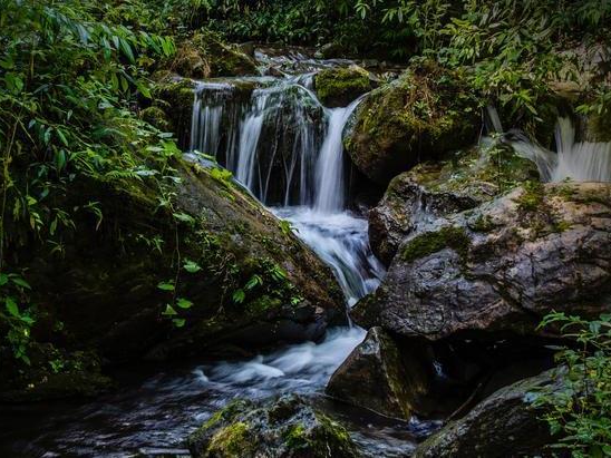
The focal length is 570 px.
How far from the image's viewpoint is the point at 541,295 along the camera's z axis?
3.99m

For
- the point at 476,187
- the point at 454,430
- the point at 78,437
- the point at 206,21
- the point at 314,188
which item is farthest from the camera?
the point at 206,21

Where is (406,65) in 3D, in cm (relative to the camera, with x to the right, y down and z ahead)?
(209, -339, 1182)

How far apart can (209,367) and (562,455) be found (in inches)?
118

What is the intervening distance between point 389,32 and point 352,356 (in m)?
9.17

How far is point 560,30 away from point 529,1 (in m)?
0.39

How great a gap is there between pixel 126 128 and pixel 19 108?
3.43 ft

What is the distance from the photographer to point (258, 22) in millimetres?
14654

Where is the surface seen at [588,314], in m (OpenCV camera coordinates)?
(1.94, 0.59, 3.88)

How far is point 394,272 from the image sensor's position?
4.59 m

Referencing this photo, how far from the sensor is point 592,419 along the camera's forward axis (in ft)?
7.61

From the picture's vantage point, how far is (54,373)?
415 centimetres

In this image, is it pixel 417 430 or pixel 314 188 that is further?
pixel 314 188

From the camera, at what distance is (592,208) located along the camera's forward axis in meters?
4.32

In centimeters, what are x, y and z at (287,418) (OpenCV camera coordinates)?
(-10, 102, 308)

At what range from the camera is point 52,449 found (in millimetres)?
3508

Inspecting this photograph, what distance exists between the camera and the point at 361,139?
7.46 metres

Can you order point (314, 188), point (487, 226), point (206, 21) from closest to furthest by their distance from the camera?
point (487, 226) < point (314, 188) < point (206, 21)

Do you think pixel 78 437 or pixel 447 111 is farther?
pixel 447 111

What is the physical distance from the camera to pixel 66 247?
4.29 m

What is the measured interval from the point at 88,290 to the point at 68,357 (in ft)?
1.65

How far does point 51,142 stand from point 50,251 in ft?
2.58
